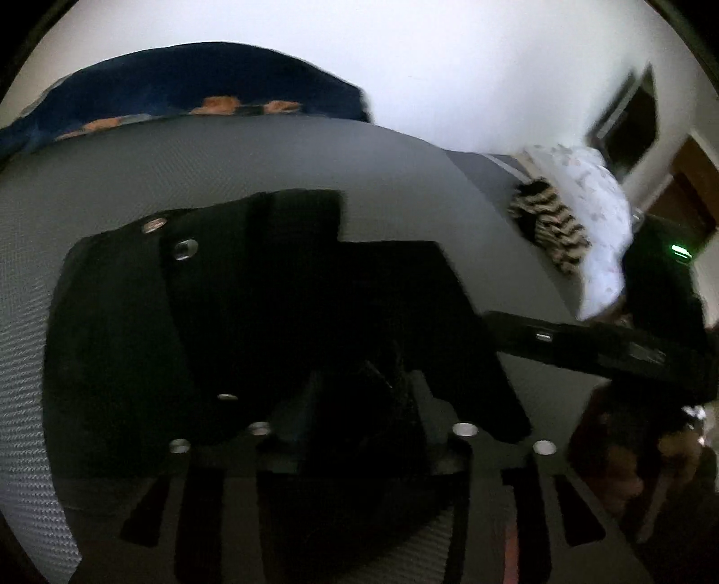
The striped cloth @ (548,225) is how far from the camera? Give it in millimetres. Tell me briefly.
Estimated at 554 mm.
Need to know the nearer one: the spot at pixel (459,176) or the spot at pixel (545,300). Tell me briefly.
The spot at pixel (545,300) is nearer the lens.
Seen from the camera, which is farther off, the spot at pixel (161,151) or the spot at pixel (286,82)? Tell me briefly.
The spot at pixel (286,82), by depth.
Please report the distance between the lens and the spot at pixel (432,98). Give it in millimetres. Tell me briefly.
Somewhere near 491 mm.
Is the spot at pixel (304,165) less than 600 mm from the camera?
Yep
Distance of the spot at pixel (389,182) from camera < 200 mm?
Nope
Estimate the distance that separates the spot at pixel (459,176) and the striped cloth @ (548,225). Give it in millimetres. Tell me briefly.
The distance is about 287 mm.
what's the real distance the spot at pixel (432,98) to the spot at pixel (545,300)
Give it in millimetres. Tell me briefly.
Estimated: 499 mm.
